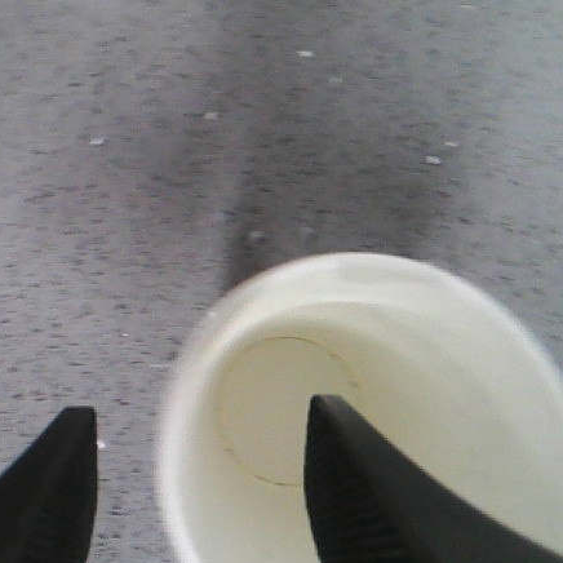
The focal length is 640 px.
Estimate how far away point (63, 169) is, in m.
0.271
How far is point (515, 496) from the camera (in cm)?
15.5
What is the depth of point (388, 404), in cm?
22.0
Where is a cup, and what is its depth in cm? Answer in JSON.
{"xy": [391, 335], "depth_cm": 18.5}
